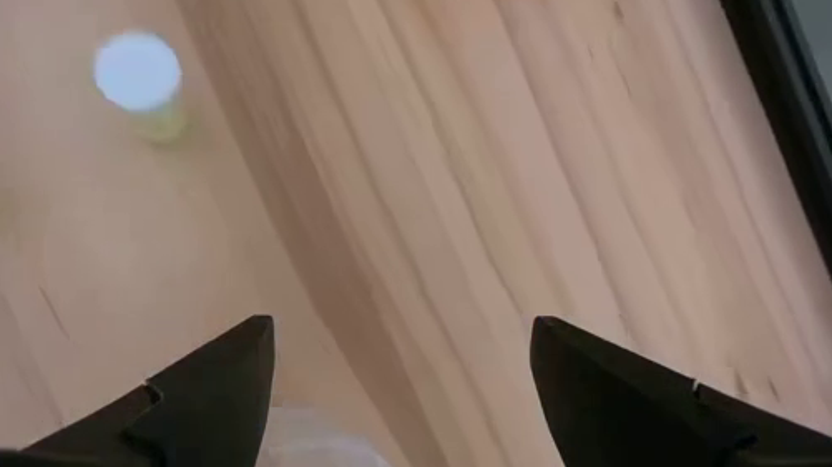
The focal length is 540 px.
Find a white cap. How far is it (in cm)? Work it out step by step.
Position in the image: (135, 67)
Opposite edges: (93, 71), (181, 71)
Size in pixels = 181 - 93 = 88 px
Physical size ≈ 2.7 cm
Distance = focal length · physical size / size in pixels = 540 · 2.7 / 88 = 16.6 cm
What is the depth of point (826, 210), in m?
0.297
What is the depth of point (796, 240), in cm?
29.9
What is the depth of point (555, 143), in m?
0.269
